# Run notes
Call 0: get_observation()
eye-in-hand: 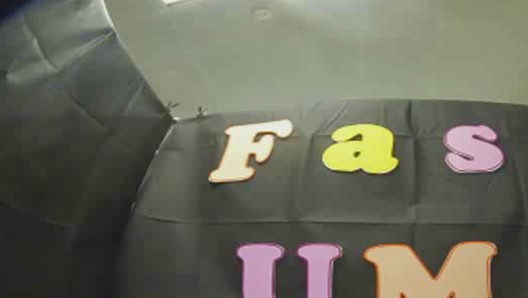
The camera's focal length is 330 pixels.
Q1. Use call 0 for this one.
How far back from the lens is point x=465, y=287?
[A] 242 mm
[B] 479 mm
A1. [B] 479 mm

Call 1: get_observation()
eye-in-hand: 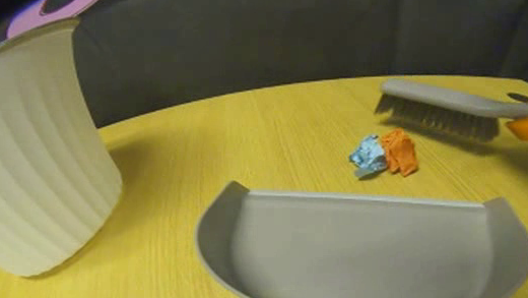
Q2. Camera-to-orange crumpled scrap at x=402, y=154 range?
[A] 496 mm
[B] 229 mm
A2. [B] 229 mm

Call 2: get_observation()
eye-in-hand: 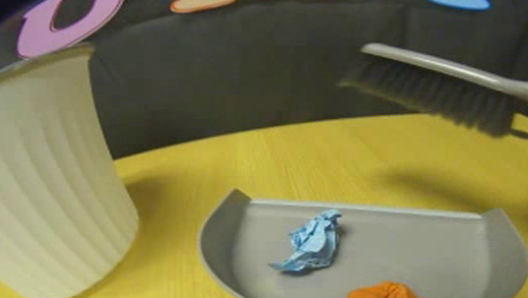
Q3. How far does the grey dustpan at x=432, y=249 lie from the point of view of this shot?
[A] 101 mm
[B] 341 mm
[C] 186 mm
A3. [C] 186 mm

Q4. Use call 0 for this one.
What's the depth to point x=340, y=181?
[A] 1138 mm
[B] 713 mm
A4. [B] 713 mm

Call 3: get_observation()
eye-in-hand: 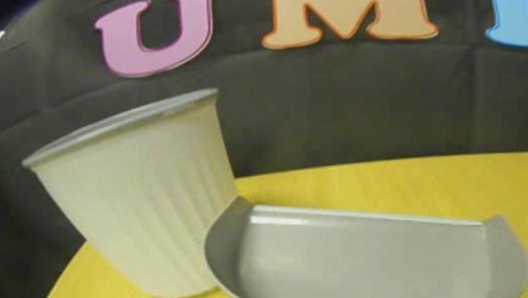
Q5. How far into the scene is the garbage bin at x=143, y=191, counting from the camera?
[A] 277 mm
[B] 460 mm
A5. [A] 277 mm

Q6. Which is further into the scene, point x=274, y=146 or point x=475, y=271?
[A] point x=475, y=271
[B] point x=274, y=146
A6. [B] point x=274, y=146

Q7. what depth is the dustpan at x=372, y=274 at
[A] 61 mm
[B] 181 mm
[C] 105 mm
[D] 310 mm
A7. [B] 181 mm

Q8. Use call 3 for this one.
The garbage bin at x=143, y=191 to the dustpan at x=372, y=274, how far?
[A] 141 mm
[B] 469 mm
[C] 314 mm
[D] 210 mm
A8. [D] 210 mm

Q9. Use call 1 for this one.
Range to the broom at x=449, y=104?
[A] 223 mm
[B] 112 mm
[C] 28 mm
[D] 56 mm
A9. [A] 223 mm

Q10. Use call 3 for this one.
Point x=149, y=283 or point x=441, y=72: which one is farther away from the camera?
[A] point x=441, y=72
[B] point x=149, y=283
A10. [A] point x=441, y=72

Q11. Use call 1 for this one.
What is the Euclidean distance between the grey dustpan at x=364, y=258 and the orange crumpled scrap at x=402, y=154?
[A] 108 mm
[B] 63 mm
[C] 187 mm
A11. [A] 108 mm

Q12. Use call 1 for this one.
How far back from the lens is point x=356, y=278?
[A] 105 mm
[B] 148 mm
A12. [B] 148 mm

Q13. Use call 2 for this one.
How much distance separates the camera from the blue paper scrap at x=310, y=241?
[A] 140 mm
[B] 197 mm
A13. [B] 197 mm

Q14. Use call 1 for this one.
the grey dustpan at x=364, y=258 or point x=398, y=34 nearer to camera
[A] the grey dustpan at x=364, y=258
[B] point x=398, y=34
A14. [A] the grey dustpan at x=364, y=258

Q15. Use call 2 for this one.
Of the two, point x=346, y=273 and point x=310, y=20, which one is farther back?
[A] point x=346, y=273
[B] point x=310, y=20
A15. [B] point x=310, y=20

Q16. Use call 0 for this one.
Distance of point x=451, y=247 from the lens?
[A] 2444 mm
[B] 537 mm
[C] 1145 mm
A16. [B] 537 mm

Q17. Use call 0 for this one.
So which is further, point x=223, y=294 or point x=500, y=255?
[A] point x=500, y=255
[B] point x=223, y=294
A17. [B] point x=223, y=294

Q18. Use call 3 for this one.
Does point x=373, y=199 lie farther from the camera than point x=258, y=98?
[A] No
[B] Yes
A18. [A] No

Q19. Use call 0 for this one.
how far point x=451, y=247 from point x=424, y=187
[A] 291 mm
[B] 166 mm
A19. [B] 166 mm

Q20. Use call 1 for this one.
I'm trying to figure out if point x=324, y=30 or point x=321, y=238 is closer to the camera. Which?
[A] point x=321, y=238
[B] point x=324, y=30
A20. [A] point x=321, y=238

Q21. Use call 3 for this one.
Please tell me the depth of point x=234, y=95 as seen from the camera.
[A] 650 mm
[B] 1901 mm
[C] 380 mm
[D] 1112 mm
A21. [A] 650 mm

